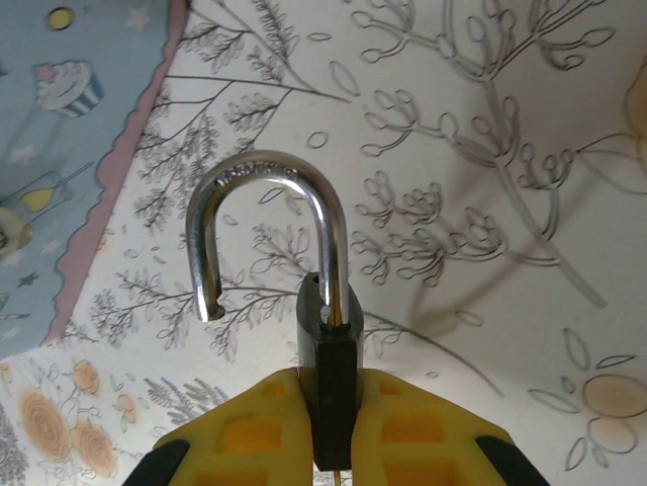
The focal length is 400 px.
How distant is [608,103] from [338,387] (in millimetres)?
79

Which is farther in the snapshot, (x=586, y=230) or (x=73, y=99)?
(x=73, y=99)

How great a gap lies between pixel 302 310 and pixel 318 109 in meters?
0.06

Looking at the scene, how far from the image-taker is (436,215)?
99mm

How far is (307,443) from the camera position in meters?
0.07

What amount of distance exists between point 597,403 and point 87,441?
0.706ft

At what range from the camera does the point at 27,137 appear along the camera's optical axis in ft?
0.34

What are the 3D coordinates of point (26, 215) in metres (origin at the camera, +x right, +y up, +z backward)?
(-0.093, 0.008, -0.122)

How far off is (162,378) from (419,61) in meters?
0.15

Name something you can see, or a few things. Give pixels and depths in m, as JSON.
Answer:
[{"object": "padlock", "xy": [330, 354], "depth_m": 0.076}, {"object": "shackle", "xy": [265, 218], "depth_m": 0.121}, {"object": "tin", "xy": [62, 123], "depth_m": 0.110}]

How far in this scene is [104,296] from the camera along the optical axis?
0.536ft

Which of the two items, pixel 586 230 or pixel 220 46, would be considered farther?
pixel 220 46

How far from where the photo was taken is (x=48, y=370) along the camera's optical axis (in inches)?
7.65

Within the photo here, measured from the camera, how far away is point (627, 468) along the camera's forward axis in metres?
0.09

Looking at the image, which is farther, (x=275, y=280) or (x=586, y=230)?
(x=275, y=280)

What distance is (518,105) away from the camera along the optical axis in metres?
0.09

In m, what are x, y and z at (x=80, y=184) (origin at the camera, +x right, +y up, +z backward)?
(-0.082, 0.019, -0.130)

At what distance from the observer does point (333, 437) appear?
81 mm
